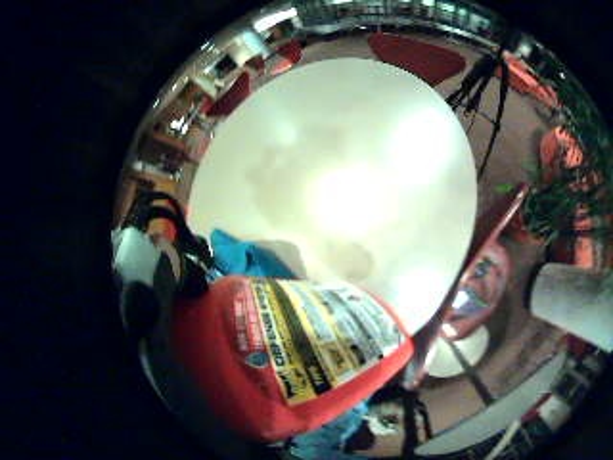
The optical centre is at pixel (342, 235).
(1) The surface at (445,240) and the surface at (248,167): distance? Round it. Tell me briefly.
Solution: Just about 39 cm.
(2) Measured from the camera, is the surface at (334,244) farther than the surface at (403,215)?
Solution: yes
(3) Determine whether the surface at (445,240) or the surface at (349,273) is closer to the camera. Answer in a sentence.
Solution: The surface at (445,240) is in front.
